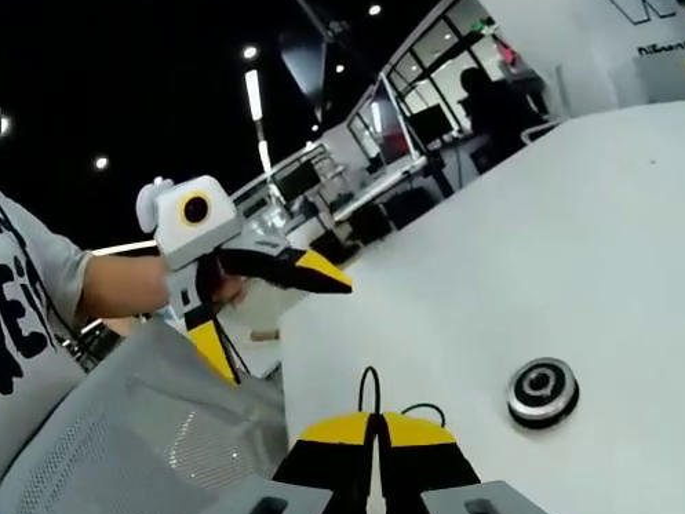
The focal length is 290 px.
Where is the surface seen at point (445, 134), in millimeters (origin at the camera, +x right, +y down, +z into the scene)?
(795, -984, 2058)

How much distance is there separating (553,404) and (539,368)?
0.088 feet

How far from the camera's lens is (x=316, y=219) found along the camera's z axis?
2892 mm

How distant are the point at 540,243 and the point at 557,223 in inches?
1.61

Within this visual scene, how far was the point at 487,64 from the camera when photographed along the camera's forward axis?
2026mm

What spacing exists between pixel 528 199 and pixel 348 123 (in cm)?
372.4

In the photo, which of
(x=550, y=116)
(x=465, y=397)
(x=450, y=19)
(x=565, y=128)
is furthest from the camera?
(x=450, y=19)

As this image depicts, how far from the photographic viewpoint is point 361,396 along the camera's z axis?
23.1 centimetres

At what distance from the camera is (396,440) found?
0.255ft

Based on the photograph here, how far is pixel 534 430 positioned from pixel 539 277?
0.490 ft

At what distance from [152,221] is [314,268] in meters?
0.160

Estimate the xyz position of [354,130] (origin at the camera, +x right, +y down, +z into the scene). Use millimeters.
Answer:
(134, -1710, 3665)

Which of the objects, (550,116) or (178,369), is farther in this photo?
(550,116)

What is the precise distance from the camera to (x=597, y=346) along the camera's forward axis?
4.89 inches

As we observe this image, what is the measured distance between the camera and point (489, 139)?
5.196 feet

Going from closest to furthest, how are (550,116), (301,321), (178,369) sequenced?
(178,369) < (301,321) < (550,116)

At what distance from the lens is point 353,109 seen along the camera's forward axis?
142.34 inches

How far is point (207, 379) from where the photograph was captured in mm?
284

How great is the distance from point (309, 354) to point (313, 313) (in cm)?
12.5

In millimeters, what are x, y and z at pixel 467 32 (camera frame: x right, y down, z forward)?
(1117, -2194, 1985)

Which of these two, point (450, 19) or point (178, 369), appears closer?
point (178, 369)

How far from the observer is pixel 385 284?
0.417m

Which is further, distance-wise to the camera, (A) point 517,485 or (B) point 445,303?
(B) point 445,303
